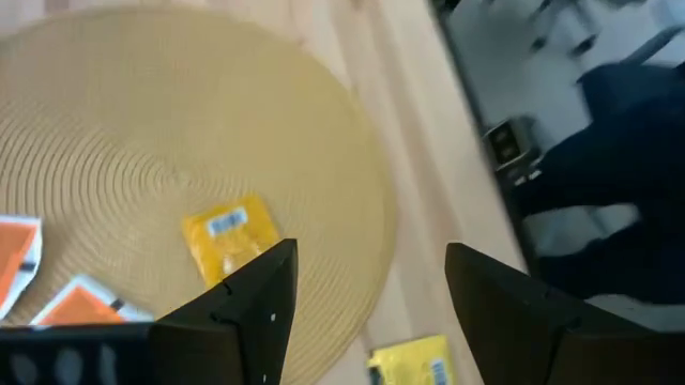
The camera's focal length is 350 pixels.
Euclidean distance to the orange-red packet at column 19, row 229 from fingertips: 262mm.
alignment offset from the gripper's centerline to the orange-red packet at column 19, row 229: Left 232mm, down 46mm.
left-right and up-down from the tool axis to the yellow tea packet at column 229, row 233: Left 103mm, down 67mm.
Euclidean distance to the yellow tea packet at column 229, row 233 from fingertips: 195mm.
